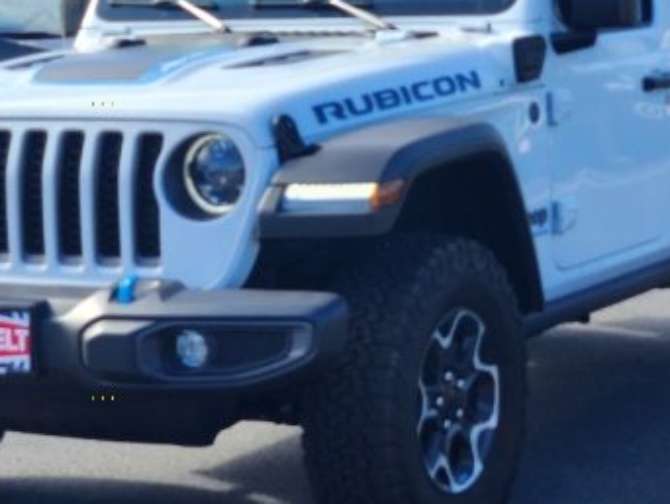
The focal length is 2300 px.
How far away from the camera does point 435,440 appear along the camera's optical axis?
6105 mm

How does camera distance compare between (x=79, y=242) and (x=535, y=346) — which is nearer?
(x=79, y=242)

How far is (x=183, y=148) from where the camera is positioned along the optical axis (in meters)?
5.84

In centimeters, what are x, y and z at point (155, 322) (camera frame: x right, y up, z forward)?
(-44, -17, 562)

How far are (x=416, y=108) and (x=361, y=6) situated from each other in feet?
3.03

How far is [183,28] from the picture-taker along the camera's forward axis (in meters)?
7.38

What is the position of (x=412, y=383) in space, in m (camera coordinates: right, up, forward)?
(0.20, -0.33, 5.85)

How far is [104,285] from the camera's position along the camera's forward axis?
584 cm

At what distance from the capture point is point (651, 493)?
6.87m

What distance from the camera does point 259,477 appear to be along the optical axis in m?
7.16

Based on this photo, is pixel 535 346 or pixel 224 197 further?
pixel 535 346

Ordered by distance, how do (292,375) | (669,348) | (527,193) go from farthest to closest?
(669,348), (527,193), (292,375)

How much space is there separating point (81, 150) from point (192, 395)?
2.35 ft

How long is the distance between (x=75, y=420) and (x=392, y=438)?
811 millimetres

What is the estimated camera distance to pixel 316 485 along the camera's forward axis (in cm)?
586

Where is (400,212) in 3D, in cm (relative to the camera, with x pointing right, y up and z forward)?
(18, 11, 620)

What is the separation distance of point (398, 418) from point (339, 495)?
25 cm

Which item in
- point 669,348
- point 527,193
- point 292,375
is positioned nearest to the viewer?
point 292,375

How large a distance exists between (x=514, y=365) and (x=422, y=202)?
0.52m

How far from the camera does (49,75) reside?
6.39 m

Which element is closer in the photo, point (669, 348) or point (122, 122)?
point (122, 122)

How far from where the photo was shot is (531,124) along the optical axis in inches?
269

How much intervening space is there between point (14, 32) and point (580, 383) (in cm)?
430
